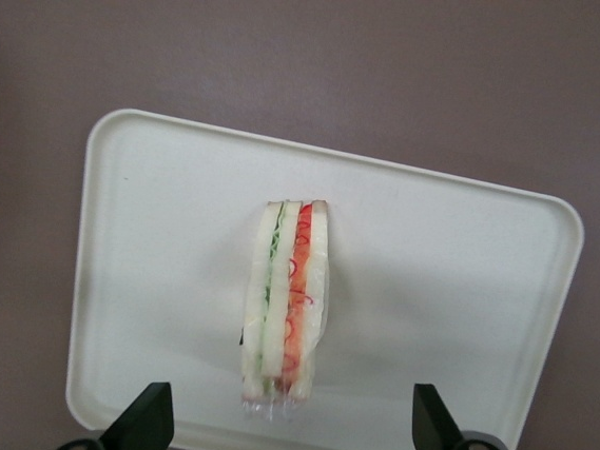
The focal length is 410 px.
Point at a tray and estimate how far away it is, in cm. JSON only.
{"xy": [453, 268], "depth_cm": 32.1}
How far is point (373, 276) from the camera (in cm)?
32.3
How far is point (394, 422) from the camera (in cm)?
34.6
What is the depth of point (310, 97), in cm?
30.1
